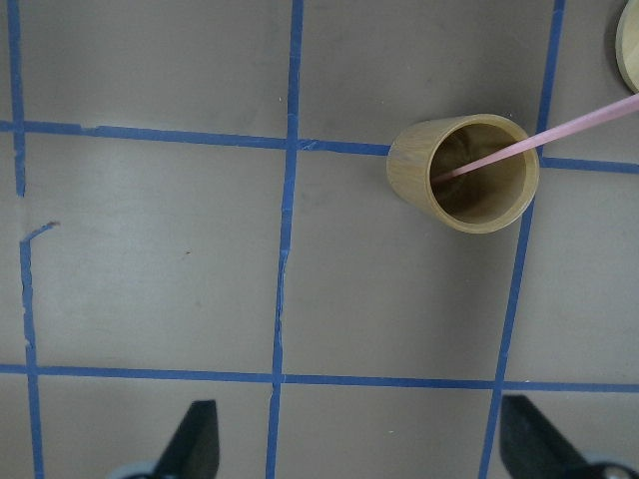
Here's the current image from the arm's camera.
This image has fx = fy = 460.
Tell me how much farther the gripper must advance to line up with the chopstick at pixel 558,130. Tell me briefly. Around 0.141 metres forward.
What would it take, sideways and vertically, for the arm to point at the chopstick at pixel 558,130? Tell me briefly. About 0.135 metres to the right and 0.111 metres up.
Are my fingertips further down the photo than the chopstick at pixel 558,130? Yes.
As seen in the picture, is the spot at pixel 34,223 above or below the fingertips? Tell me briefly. The spot at pixel 34,223 appears above the fingertips in the picture.
